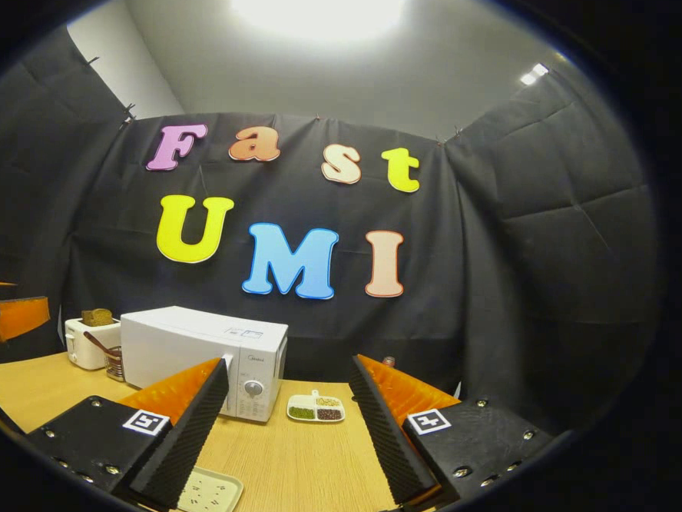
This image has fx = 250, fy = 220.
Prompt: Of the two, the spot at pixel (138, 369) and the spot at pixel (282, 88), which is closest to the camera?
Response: The spot at pixel (138, 369)

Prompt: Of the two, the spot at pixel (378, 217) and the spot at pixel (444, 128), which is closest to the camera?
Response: The spot at pixel (378, 217)

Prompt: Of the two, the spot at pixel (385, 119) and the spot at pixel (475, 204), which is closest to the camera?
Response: The spot at pixel (475, 204)

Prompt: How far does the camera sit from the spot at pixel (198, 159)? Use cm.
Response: 90.7 centimetres

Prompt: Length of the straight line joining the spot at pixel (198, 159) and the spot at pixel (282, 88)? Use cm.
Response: 173.0 centimetres

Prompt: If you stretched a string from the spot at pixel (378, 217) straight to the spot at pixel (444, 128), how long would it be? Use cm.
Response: 224.9 centimetres

